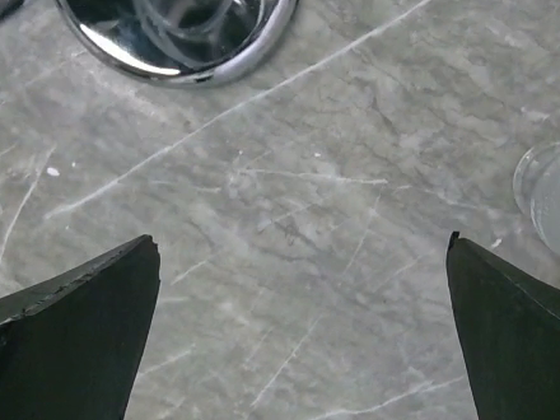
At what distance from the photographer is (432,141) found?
0.992 ft

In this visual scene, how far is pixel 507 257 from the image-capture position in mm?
318

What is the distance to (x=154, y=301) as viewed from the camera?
0.493 ft

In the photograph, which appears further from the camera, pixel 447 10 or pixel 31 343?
pixel 447 10

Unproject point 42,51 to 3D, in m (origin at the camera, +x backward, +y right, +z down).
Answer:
(-0.313, -0.145, -0.098)

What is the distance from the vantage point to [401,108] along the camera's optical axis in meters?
0.299

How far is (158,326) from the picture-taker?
0.358m

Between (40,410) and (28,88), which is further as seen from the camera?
(28,88)

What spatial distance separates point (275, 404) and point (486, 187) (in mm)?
211

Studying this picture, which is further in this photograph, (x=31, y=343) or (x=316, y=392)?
(x=316, y=392)

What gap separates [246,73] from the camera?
0.303m

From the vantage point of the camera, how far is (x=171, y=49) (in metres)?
0.301

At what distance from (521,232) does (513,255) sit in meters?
0.016

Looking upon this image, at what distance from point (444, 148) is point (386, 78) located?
0.057 meters

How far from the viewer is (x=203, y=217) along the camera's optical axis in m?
0.332

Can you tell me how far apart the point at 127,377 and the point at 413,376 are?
0.265m

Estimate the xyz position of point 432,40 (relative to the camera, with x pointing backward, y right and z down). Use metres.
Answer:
(-0.286, 0.090, -0.101)

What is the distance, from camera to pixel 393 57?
0.291 metres

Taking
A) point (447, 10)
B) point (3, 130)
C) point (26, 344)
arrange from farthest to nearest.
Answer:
1. point (3, 130)
2. point (447, 10)
3. point (26, 344)

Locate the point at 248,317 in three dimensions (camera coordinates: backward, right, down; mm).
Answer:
(-349, -21, 73)

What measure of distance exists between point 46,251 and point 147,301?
241mm

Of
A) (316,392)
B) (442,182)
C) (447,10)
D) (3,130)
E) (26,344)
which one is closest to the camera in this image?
(26,344)

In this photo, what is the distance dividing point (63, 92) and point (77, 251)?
10.5cm
